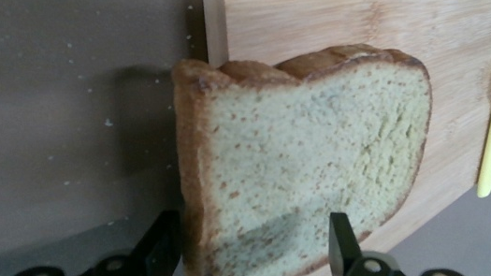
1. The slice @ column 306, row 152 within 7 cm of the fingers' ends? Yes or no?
yes
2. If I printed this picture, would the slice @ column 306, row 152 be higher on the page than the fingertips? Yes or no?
yes
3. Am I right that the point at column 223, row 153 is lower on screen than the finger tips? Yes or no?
no
